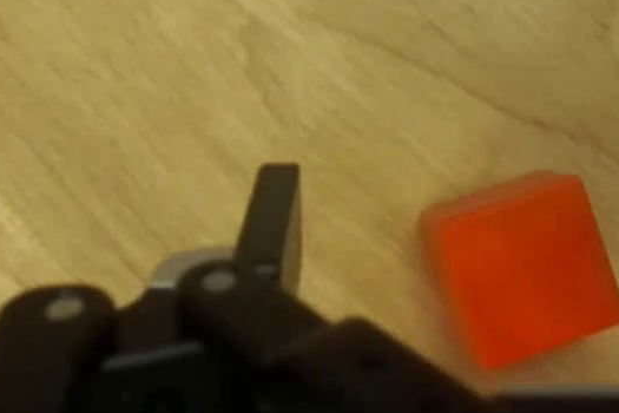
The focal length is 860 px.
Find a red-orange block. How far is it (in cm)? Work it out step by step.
Position in the image: (513, 235)
Edges: (446, 293), (602, 241)
Apparent size = sqrt((602 - 446)^2 + (293 - 241)^2) = 164 px
True size ≈ 3.4 cm
Depth = focal length * true size / apparent size = 860 * 3.4 / 164 = 17.8 cm
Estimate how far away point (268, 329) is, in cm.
10.3
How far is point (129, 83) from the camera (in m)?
0.203
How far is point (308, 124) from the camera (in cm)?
20.5
